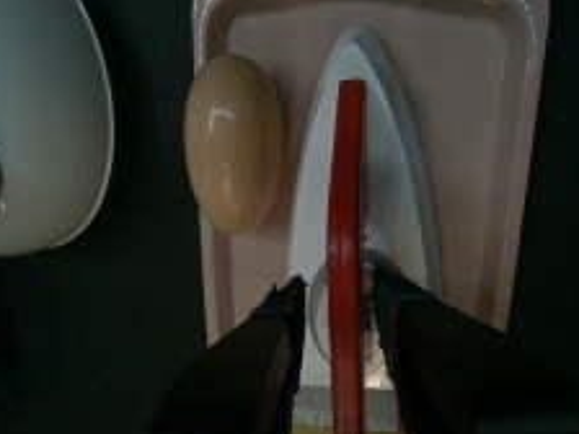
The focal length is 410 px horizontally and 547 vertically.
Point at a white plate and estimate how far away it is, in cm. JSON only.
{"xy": [40, 96], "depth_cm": 17.2}
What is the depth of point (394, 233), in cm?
16.8
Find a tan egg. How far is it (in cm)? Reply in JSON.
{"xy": [233, 143], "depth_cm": 16.4}
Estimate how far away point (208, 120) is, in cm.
16.2
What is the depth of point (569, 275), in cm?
18.6
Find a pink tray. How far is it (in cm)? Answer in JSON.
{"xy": [479, 71], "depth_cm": 17.3}
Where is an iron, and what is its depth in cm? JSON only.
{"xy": [350, 226], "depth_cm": 12.3}
